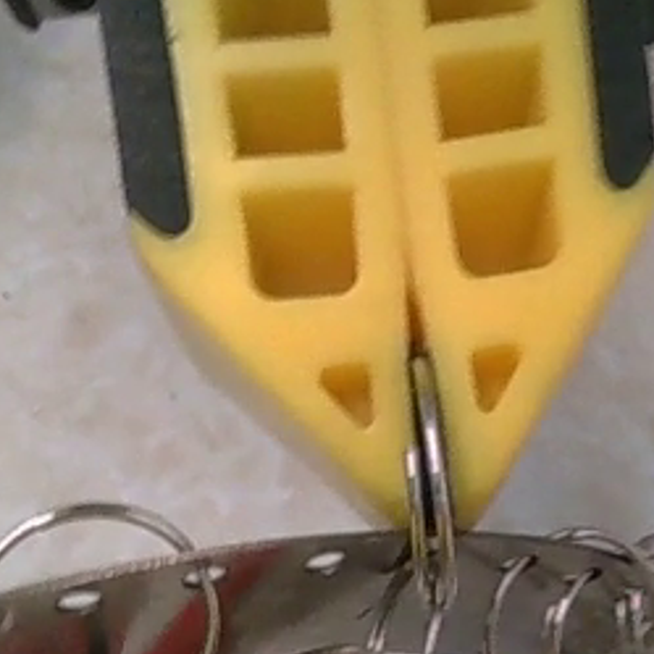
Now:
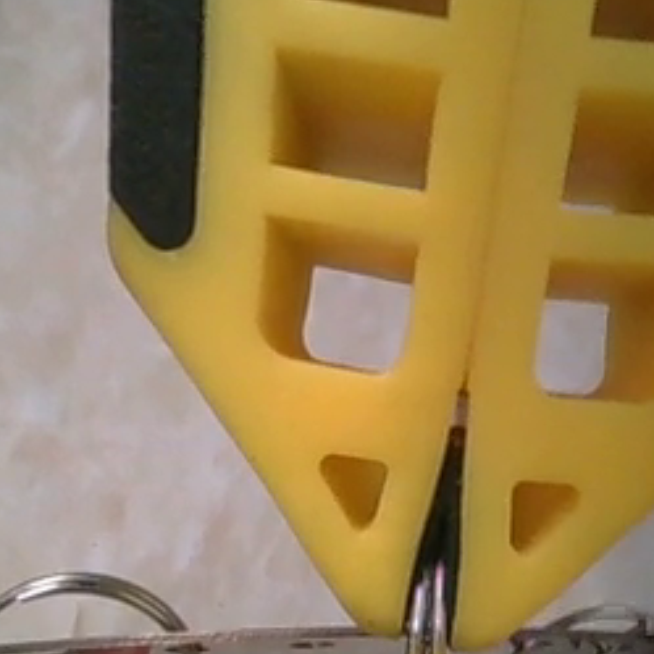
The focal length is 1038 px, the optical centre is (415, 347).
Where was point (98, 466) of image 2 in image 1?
out of view
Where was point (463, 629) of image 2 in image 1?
moved
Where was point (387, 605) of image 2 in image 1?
moved
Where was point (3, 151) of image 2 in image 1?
out of view
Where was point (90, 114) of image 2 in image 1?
out of view
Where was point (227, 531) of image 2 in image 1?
out of view
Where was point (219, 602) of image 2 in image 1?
out of view
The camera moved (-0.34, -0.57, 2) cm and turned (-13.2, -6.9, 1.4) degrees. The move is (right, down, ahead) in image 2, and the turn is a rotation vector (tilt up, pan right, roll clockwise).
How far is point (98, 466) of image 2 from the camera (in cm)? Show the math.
Match in image 1: out of view, so can't triangulate
Estimated depth ≈ 30.6 cm
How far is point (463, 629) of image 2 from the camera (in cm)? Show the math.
Match in image 1: it moved, so can't triangulate
Estimated depth ≈ 8.2 cm
